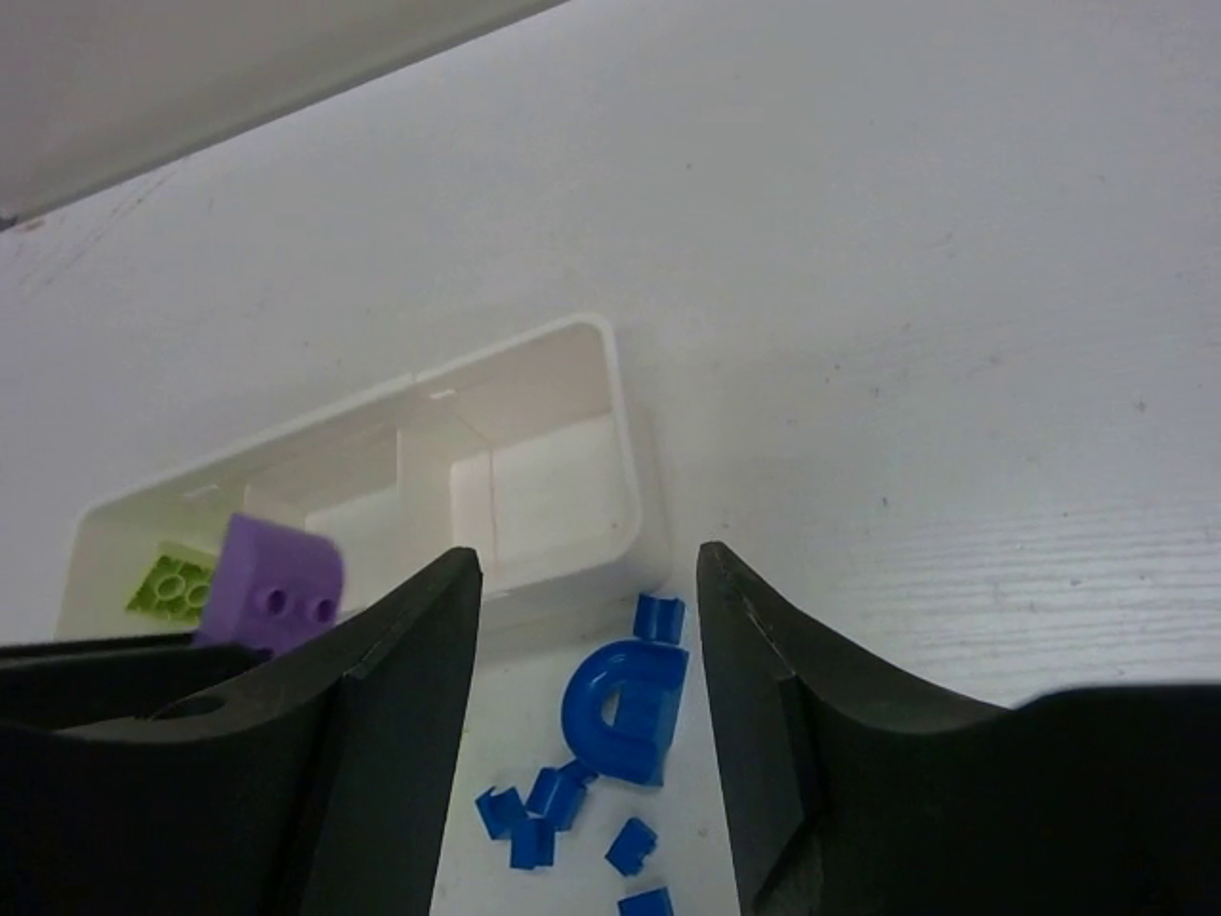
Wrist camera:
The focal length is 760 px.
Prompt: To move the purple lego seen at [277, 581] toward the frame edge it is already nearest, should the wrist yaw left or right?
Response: right

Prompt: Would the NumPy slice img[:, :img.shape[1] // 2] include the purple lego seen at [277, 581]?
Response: yes

